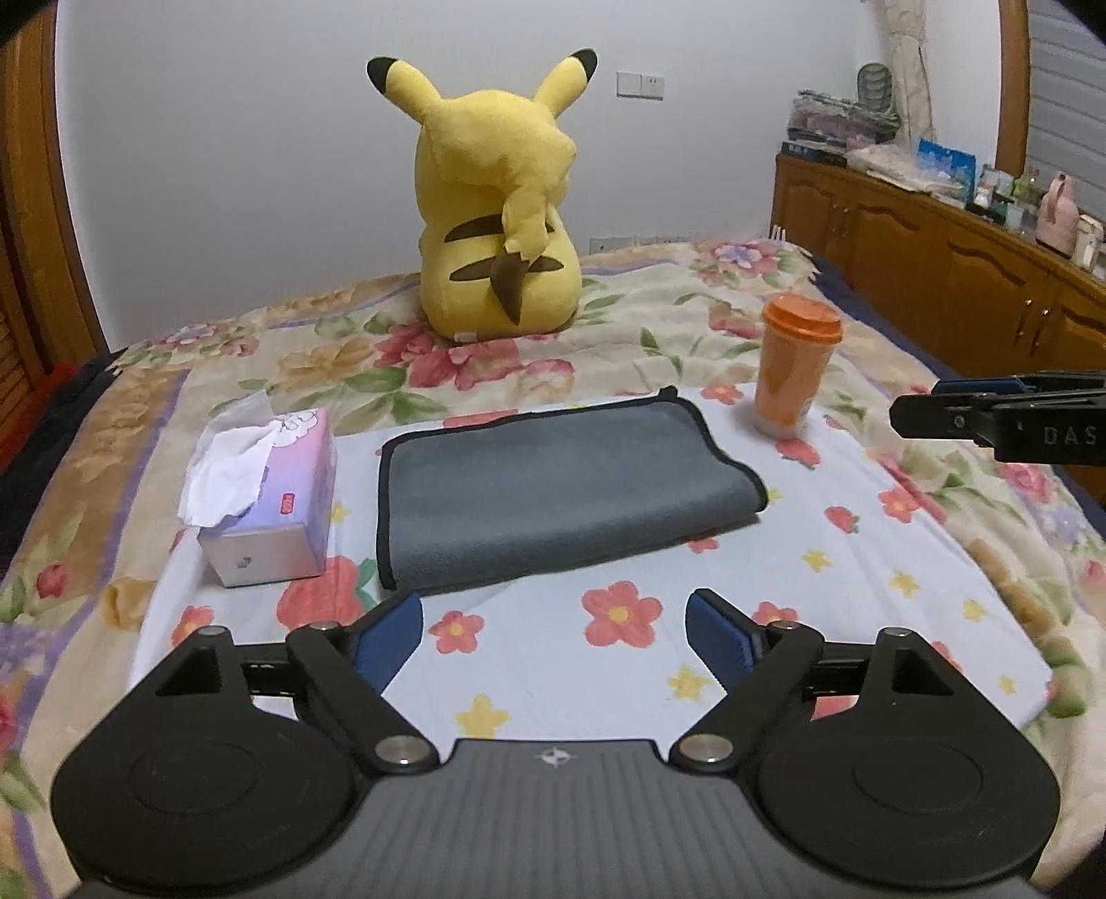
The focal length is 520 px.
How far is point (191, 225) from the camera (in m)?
1.197
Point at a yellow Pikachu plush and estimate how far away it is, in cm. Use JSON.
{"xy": [493, 157], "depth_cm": 53.8}
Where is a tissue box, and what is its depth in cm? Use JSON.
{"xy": [278, 541], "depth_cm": 32.4}
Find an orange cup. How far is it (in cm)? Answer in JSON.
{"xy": [800, 326], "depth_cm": 42.1}
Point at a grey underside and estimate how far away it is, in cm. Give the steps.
Position in the image: (509, 501)
Endpoints: (381, 520), (729, 463)
Size in pixels = √((729 − 381)² + (520 − 463)²) = 353 px
Physical size ≈ 29.2 cm
Depth = focal length × physical size / size in pixels = 520 × 29.2 / 353 = 43.0 cm
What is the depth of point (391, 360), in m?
0.678
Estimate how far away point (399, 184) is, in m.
1.372
